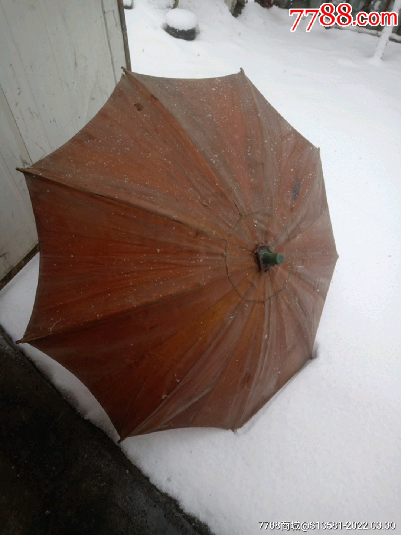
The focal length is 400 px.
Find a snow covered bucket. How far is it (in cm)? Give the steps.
Location: (181, 23)
Endpoints: (168, 12), (194, 36)
Span in pixels = √((194 − 168)² + (36 − 12)²) = 35 px
True span ≈ 26.9 cm
Distance from the camera = focal length × true span / span in pixels = 400 × 26.9 / 35 = 307.4 cm
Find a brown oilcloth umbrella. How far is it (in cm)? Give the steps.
Location: (181, 252)
Endpoints: (165, 429), (194, 81)
Span in pixels = √((194 − 165)² + (429 − 81)²) = 349 px
True span ≈ 93.8 cm
Distance from the camera = focal length × true span / span in pixels = 400 × 93.8 / 349 = 107.5 cm
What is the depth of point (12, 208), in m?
1.527
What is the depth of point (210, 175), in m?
1.061
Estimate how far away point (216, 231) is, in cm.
101.5
